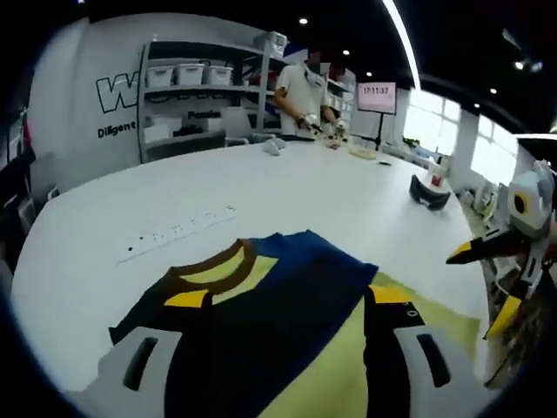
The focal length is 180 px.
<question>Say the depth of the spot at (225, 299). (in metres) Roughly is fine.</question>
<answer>0.19</answer>
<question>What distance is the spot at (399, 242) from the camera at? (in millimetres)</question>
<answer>327</answer>
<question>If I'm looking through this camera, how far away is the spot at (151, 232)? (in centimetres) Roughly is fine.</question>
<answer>28</answer>
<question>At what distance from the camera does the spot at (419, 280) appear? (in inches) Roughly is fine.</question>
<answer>9</answer>
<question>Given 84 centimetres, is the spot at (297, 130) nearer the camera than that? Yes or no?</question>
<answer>no</answer>
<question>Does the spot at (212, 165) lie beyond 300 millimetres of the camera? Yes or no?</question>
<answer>yes</answer>
